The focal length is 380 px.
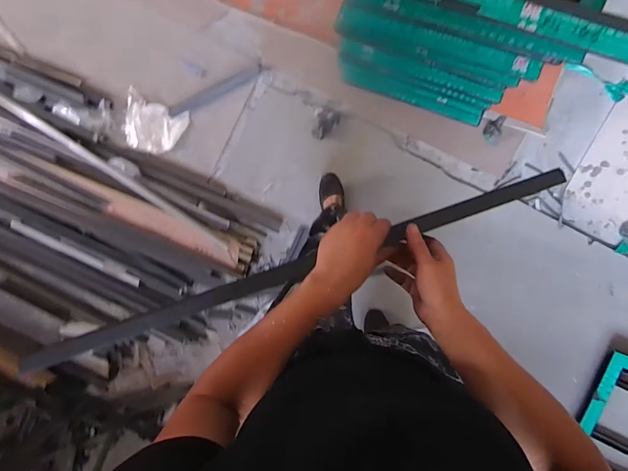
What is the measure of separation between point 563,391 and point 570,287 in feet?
1.254

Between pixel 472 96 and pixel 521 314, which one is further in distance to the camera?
pixel 521 314

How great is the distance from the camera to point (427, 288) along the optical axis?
46.6cm

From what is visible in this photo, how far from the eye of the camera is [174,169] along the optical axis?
151.6 centimetres

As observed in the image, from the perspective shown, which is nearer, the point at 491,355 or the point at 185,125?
the point at 491,355

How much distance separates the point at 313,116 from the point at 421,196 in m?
0.522

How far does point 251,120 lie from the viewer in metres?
1.487

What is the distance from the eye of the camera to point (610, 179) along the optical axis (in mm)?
1365

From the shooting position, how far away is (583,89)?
136.6cm

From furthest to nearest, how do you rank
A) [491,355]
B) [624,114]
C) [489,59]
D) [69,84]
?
[69,84] → [624,114] → [489,59] → [491,355]

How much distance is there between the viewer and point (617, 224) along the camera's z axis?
53.68 inches

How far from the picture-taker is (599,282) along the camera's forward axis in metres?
1.349

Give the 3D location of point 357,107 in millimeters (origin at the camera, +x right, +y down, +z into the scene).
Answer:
(168, -491, 1438)

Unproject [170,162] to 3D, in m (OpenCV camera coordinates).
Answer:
(-0.574, -0.295, 1.520)

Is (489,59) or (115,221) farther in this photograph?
(115,221)

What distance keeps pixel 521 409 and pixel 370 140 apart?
1189 millimetres

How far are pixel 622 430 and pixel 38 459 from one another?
240.0cm

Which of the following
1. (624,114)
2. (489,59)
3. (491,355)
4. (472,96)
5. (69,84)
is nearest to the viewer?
(491,355)

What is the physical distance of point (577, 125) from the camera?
4.512 feet

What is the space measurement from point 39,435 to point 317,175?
155.6 cm

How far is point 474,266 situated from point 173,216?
1226 mm

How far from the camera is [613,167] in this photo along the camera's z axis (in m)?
1.364

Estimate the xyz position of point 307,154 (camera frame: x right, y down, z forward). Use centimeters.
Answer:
(-2.3, -31.6, 146.7)
